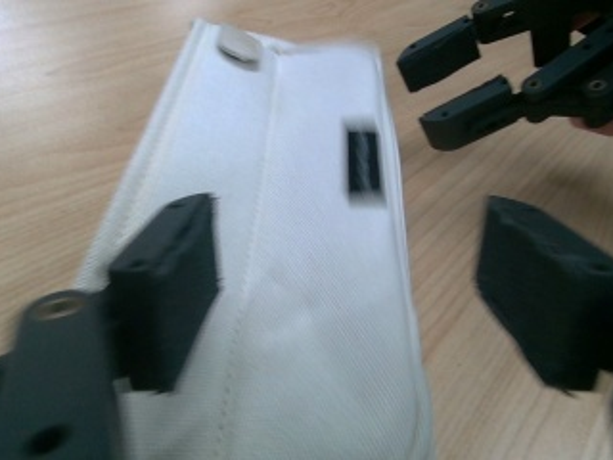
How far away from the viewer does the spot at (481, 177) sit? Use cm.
24.8
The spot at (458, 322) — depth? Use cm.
18.1
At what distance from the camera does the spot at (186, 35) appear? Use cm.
27.1
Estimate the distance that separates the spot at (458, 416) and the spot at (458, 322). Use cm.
4.1
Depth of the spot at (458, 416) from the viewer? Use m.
0.156
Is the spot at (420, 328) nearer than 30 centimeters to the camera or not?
yep
